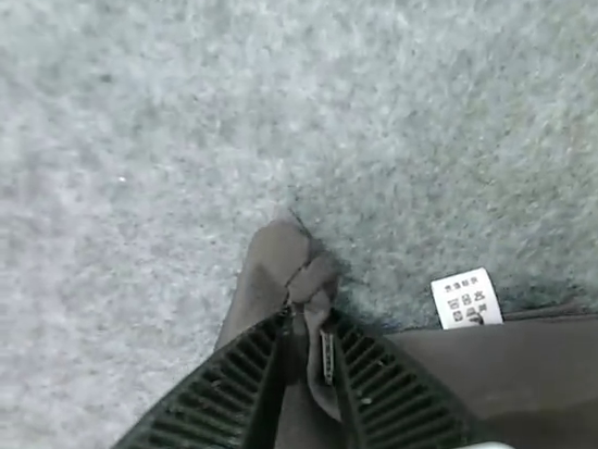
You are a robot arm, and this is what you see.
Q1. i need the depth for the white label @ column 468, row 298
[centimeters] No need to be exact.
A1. Approximately 13 cm.

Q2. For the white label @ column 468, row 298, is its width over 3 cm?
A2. No.

